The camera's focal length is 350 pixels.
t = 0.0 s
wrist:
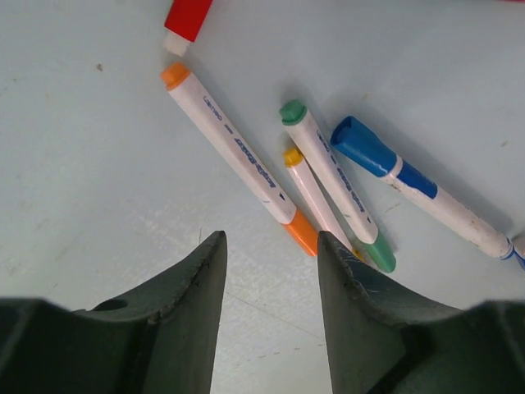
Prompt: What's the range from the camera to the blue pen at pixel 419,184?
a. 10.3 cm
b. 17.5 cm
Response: b

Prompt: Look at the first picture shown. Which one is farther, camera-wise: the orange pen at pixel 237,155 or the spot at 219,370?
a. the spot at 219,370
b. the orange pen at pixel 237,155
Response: a

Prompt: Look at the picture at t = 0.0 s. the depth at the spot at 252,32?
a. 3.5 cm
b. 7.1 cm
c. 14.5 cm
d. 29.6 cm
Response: c

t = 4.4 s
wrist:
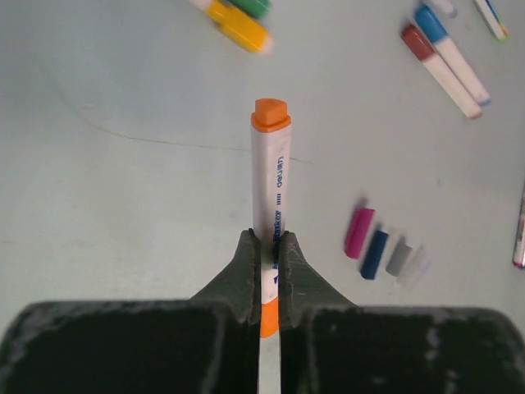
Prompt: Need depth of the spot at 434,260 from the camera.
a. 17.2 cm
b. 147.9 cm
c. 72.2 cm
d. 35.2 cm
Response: d

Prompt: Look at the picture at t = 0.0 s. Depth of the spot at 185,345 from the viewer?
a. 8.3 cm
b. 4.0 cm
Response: a

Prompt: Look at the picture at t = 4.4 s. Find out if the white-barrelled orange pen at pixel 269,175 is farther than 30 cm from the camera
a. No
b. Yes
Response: a

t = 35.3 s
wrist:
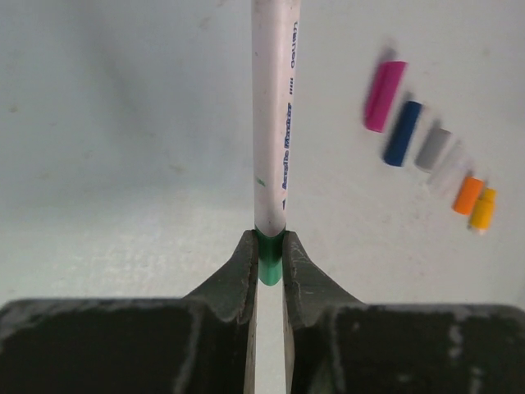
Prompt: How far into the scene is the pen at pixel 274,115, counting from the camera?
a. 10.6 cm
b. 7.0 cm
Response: a

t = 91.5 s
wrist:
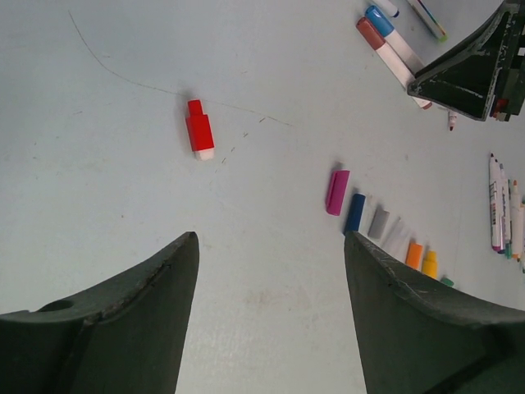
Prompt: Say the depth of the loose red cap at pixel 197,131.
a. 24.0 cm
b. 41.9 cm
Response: a

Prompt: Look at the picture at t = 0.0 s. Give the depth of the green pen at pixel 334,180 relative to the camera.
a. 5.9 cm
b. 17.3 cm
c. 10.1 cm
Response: b

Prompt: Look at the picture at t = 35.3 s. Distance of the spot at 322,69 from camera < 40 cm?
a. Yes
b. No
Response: a

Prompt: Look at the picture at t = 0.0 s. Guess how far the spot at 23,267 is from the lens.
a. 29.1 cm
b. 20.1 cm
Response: b

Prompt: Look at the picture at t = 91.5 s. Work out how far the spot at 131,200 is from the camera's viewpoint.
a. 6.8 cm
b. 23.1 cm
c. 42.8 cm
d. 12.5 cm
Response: b

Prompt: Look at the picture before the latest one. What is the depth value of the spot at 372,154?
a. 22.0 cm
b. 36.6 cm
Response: a

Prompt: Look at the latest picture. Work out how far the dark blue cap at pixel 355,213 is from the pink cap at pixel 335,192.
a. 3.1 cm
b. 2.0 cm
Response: a

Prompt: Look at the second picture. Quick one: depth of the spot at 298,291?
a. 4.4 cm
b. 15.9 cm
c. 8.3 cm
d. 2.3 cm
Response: c

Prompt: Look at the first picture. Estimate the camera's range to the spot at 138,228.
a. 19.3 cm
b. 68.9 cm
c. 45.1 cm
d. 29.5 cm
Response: a

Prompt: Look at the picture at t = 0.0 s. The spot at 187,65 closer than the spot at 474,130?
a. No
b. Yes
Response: b

